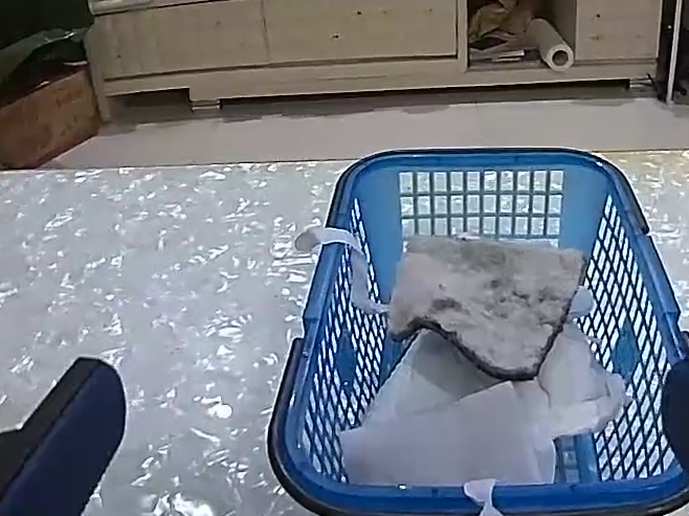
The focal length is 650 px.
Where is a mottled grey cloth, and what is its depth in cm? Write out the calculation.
Pixel: (497, 301)
Edge pixels: (394, 281), (565, 321)
Size in pixels = √((565 − 394)² + (321 − 281)²) = 176 px
Actual size ≈ 8.9 cm
Distance from the camera = focal length × actual size ÷ size in pixels = 650 × 8.9 ÷ 176 = 32.9 cm
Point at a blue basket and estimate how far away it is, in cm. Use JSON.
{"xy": [329, 401], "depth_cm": 28.4}
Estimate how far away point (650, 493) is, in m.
0.194
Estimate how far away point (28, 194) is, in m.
0.671
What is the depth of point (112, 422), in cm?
10.0
